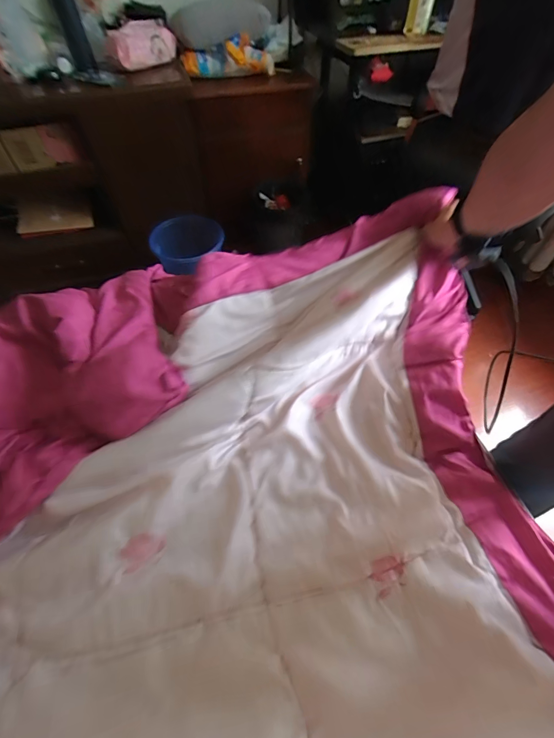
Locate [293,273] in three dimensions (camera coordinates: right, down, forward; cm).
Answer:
(3.4, -19.4, 68.4)

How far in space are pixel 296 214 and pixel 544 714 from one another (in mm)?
1367

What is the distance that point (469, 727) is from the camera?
0.373 metres

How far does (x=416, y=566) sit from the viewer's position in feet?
1.531

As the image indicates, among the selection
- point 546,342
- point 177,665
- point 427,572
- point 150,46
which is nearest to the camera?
point 177,665

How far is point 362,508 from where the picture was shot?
1.674 feet

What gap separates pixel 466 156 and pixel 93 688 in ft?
4.449

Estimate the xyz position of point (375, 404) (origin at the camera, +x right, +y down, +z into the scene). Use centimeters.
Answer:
(16.7, 6.1, 57.3)

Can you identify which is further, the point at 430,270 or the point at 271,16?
the point at 271,16

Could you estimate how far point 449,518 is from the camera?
0.504 meters

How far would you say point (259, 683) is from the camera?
0.398 metres

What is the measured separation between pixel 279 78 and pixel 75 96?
2.265ft

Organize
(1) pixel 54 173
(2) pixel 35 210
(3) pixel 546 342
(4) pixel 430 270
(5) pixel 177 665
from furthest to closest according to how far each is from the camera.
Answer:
(3) pixel 546 342
(2) pixel 35 210
(1) pixel 54 173
(4) pixel 430 270
(5) pixel 177 665

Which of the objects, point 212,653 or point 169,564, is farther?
point 169,564

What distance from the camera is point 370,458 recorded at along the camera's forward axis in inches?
21.97

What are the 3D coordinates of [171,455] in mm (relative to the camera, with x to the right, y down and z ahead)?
(-168, 137, 533)

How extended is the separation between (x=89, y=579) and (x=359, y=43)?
146.4 centimetres

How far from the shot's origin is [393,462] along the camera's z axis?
555 mm

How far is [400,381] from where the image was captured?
1.871ft

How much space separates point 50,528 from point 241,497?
0.290 meters

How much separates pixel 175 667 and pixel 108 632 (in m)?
0.099

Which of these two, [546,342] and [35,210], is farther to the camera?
[546,342]

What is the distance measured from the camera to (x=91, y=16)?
3.210ft
